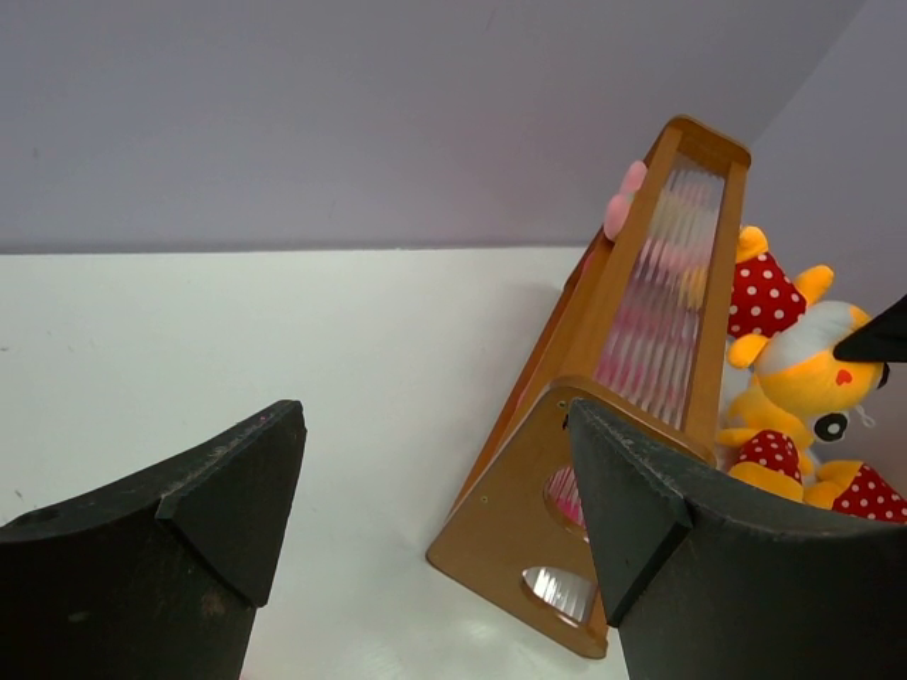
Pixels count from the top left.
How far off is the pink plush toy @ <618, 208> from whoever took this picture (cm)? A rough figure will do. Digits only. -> 64
